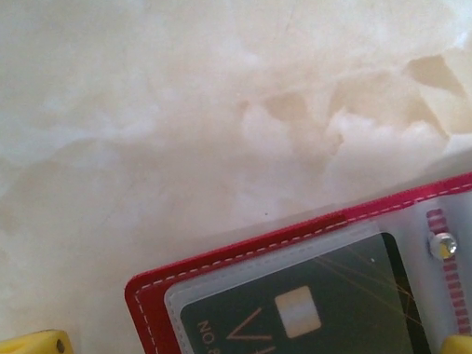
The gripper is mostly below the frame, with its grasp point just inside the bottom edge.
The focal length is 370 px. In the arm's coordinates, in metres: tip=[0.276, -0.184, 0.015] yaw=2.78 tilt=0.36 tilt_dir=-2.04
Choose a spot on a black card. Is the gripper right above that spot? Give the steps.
Black card: at (312, 349)
Where the gripper would land: (254, 352)
Gap right in the picture ~ 0.013 m
Gap up in the picture ~ 0.004 m
Picture right, in the arm's axes = (cos(yaw), sin(yaw)) = (cos(2.78), sin(2.78)) = (-0.935, 0.354)
Picture up, in the arm's axes = (-sin(yaw), cos(yaw)) = (-0.354, -0.935)
Move = gap right * picture right + gap up * picture up = 0.013 * (-0.935, 0.354) + 0.004 * (-0.354, -0.935) = (-0.014, 0.001) m
Target = tip + move = (0.276, -0.184) + (-0.014, 0.001) = (0.262, -0.183) m
Length of the move = sqrt((-0.014)**2 + 0.001**2) = 0.014 m
Lined up (within 0.02 m)? 0.014 < 0.02, so yes
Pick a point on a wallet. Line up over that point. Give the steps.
Wallet: at (306, 329)
Where the gripper would land: (254, 352)
Gap right in the picture ~ 0.013 m
Gap up in the picture ~ 0.009 m
Picture right, in the arm's axes = (cos(yaw), sin(yaw)) = (cos(2.78), sin(2.78)) = (-0.935, 0.354)
Picture up, in the arm's axes = (-sin(yaw), cos(yaw)) = (-0.354, -0.935)
Move = gap right * picture right + gap up * picture up = 0.013 * (-0.935, 0.354) + 0.009 * (-0.354, -0.935) = (-0.015, -0.004) m
Target = tip + move = (0.276, -0.184) + (-0.015, -0.004) = (0.261, -0.188) m
Length of the move = sqrt((-0.015)**2 + (-0.004)**2) = 0.016 m
Lined up already (within 0.02 m)? 0.016 < 0.02, so yes
